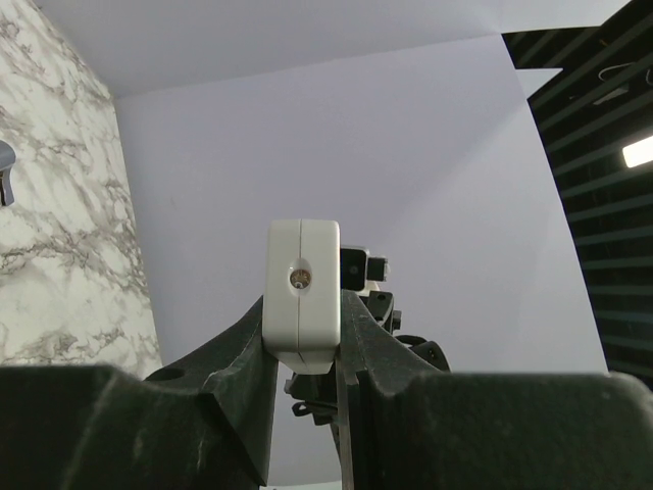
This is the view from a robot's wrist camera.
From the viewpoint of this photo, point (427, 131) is 916 millimetres away.
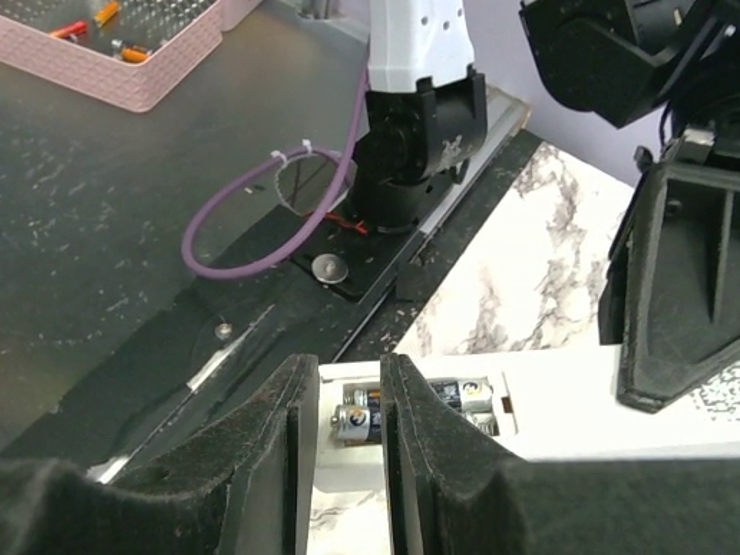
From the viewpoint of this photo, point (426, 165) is 406 millimetres away.
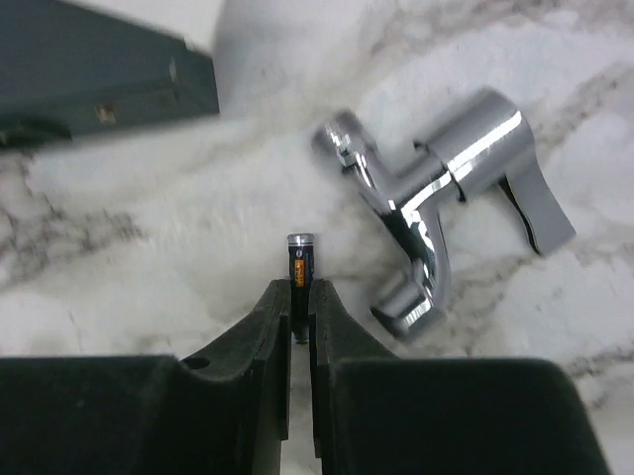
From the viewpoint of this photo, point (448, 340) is 154 millimetres away.
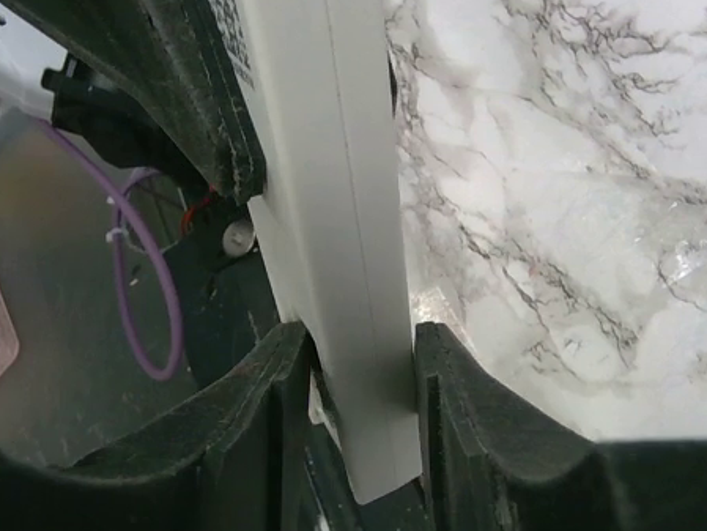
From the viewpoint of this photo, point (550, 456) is 69 millimetres away.
